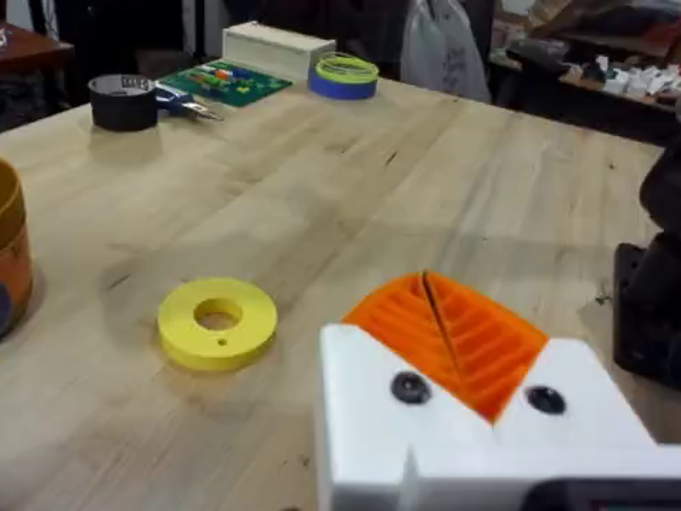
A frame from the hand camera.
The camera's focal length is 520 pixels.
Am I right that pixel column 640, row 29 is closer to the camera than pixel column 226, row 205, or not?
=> No.
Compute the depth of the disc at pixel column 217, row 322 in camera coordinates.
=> 39.4 centimeters.
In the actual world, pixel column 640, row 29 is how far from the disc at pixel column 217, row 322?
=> 192.7 centimeters.
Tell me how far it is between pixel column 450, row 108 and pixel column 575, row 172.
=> 25.0 centimeters.
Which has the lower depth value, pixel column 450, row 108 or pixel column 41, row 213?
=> Pixel column 41, row 213.
